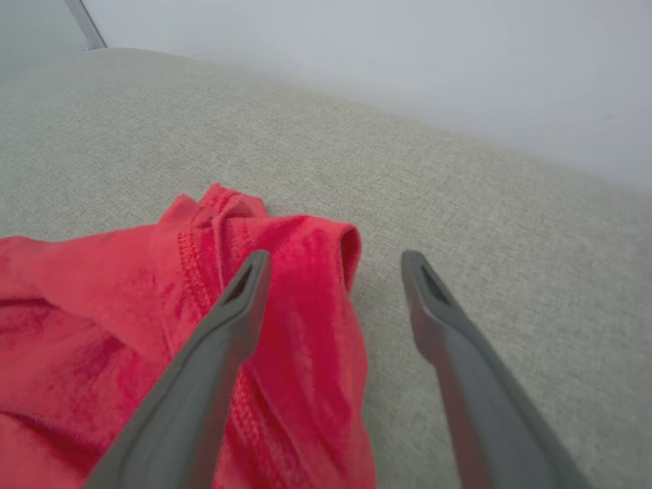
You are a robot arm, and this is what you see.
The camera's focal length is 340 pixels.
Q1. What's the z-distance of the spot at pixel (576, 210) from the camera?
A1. Its depth is about 0.201 metres.

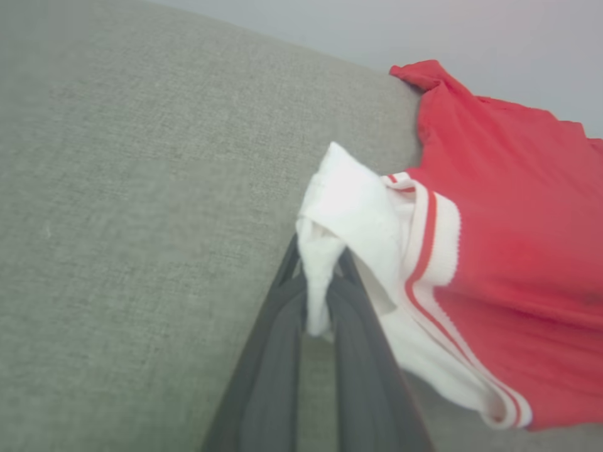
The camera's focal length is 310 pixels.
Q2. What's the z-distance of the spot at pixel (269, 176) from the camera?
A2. Its depth is about 0.178 metres.

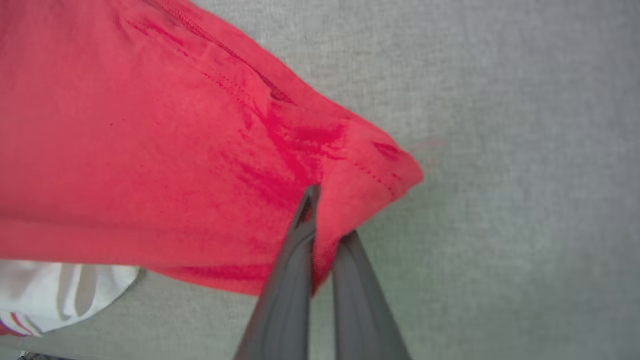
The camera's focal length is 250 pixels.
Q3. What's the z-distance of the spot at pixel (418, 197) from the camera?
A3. Its depth is about 0.122 metres.

